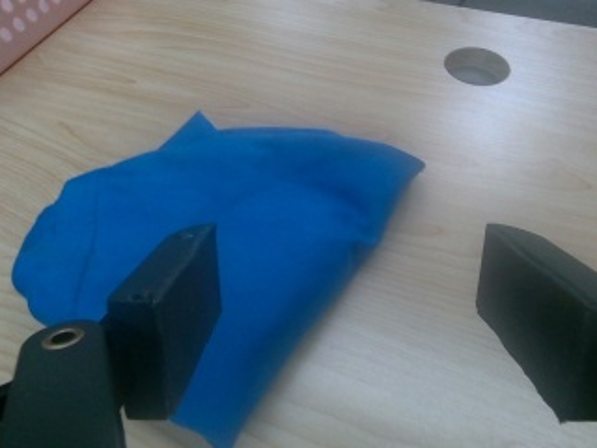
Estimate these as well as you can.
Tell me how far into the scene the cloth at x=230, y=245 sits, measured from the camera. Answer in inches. 7.8 in
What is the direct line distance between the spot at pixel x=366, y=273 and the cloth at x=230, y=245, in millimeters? 73 mm
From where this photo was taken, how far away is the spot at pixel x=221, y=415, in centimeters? 15.8 cm
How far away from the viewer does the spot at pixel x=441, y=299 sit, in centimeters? 20.4 cm
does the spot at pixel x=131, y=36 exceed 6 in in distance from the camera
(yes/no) yes
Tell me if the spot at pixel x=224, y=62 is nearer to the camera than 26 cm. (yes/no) no
